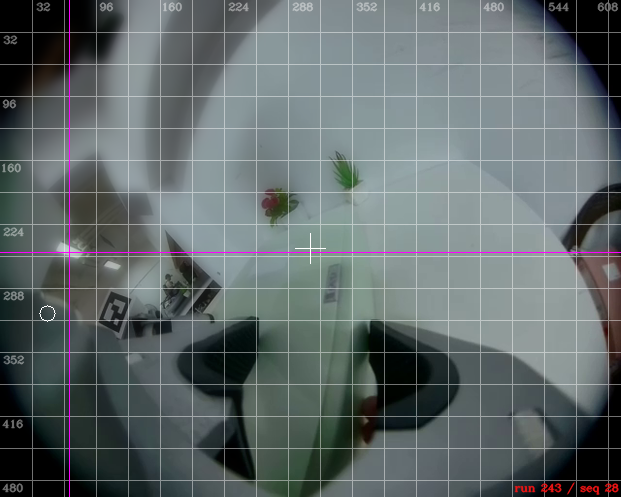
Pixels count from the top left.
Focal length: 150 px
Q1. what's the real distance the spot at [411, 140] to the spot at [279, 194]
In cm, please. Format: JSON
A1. {"estimate_cm": 36.4}

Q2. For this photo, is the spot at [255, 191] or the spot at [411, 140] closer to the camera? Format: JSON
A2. {"estimate": "spot at [411, 140]"}

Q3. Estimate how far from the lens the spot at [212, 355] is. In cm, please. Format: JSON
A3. {"estimate_cm": 4.6}

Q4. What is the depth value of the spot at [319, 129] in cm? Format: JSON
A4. {"estimate_cm": 30.7}

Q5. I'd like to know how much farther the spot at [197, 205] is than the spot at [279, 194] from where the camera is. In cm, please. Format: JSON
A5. {"estimate_cm": 39.9}

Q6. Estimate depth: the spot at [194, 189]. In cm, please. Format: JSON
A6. {"estimate_cm": 70.1}

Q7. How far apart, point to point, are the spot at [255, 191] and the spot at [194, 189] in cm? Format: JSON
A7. {"estimate_cm": 52.2}

